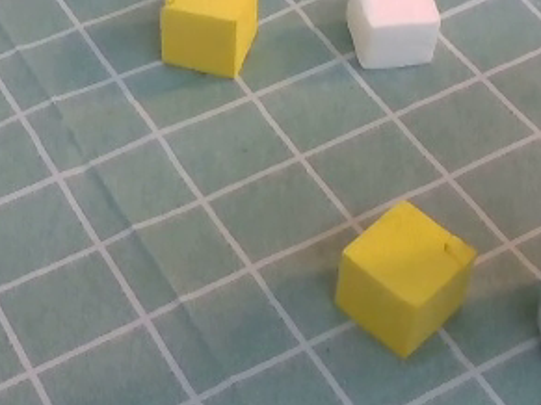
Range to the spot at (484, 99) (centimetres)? 51.2
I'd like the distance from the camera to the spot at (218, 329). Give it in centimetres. 43.2
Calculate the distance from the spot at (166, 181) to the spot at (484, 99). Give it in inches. 5.8
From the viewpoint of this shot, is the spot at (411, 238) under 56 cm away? yep
